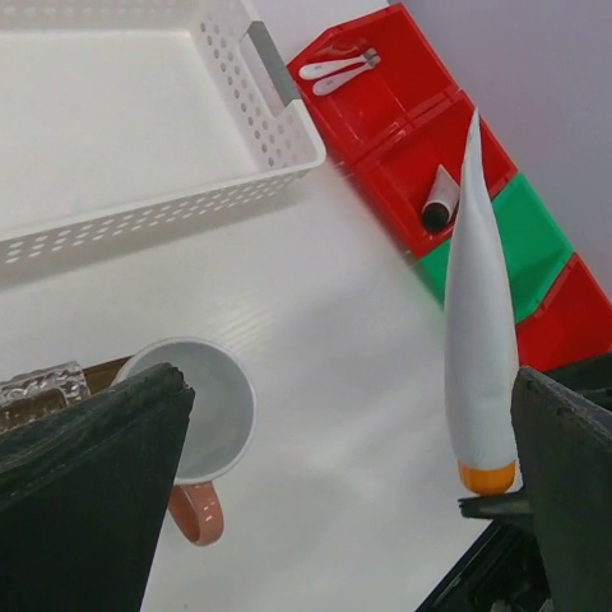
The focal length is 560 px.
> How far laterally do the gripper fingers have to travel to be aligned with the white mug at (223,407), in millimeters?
left by 82 mm
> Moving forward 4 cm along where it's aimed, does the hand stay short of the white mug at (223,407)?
yes
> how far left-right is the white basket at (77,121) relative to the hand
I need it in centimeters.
left by 23.4 cm
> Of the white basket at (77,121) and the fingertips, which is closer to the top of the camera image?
the white basket at (77,121)
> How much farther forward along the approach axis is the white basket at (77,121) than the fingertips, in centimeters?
around 31.9 cm
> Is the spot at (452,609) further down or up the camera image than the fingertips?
down
